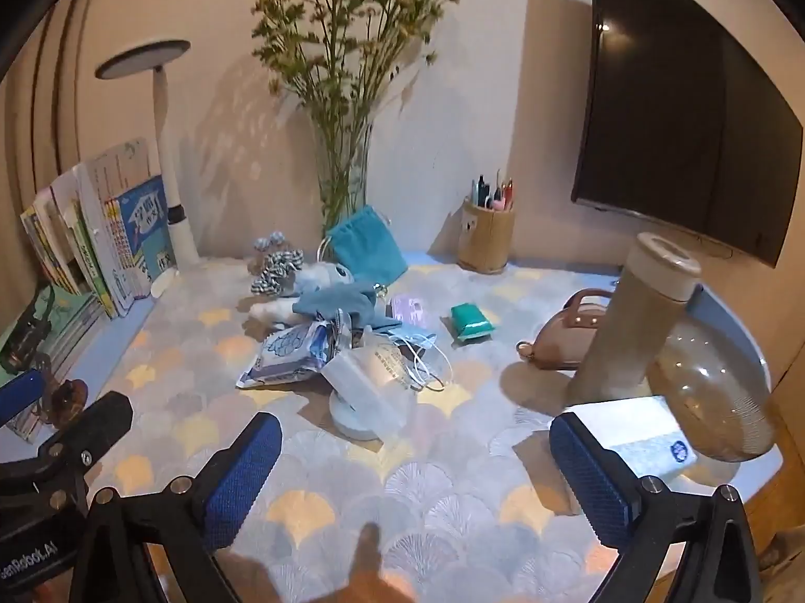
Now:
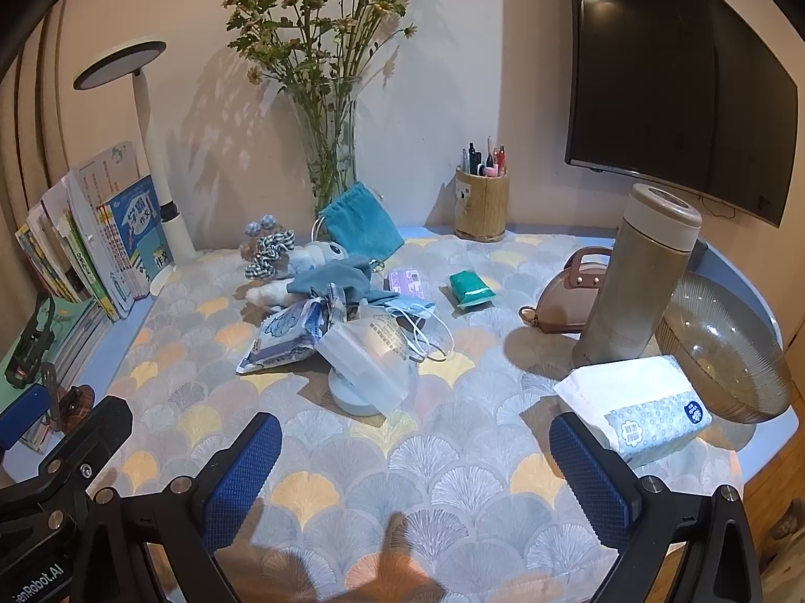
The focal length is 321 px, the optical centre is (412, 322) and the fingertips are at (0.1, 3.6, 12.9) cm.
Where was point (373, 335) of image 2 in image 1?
[377, 364]
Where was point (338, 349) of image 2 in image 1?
[342, 374]
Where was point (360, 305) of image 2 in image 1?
[364, 331]
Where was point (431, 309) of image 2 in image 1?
[432, 340]
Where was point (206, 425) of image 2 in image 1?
[203, 436]
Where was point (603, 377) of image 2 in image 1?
[595, 416]
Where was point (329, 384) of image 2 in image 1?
[329, 406]
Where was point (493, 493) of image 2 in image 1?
[484, 521]
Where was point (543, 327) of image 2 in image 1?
[539, 363]
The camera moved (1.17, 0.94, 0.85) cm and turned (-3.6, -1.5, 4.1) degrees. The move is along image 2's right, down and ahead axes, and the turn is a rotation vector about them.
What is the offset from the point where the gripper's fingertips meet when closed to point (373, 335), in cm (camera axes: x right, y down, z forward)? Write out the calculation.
In image 1: (377, 364)
Lens distortion: small
Without the rotation = (377, 364) rotated by (3.6, 1.5, -4.1) degrees = (388, 346)
Parallax in x = 388 - 373 = 15 px
Pixels from centre = 388 - 412 = -24 px
Depth = (focal length · move right - pixels from centre · move ahead) / parallax = (321 · 1.17 - (-24) · 0.85) / 15 = (375.57 - (-20.4)) / 15 = 395.97 / 15 = 26.4 cm
Right of the camera = (x - centre x) · depth / focal length = (373 - 412) · 26.4 / 321 = -3.2 cm
Down from the camera = (y - centre y) · depth / focal length = (335 - 322) · 26.4 / 321 = 1.1 cm
From the fingertips = (right, down, depth) - fingertips = (-3.2, 1.1, 26.4) - (0.1, 3.6, 12.9) = (-3.3, -2.5, 13.5) cm
If I closed now, would that point be between the fingertips? no
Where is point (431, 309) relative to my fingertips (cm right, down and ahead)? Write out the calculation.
In image 1: (432, 340)
Lens distortion: small
Without the rotation = (432, 340) rotated by (3.6, 1.5, -4.1) degrees = (441, 318)
Parallax in x = 441 - 431 = 10 px
Pixels from centre = 441 - 412 = 29 px
Depth = (focal length · move right - pixels from centre · move ahead) / parallax = (321 · 1.17 - 29 · 0.85) / 10 = (375.57 - 24.65) / 10 = 350.92 / 10 = 35.1 cm
Right of the camera = (x - centre x) · depth / focal length = (431 - 412) · 35.1 / 321 = 2.1 cm
Down from the camera = (y - centre y) · depth / focal length = (309 - 322) · 35.1 / 321 = -1.4 cm
From the fingertips = (right, down, depth) - fingertips = (2.1, -1.4, 35.1) - (0.1, 3.6, 12.9) = (2.0, -5.0, 22.2) cm
If I closed now, would that point be between the fingertips? no
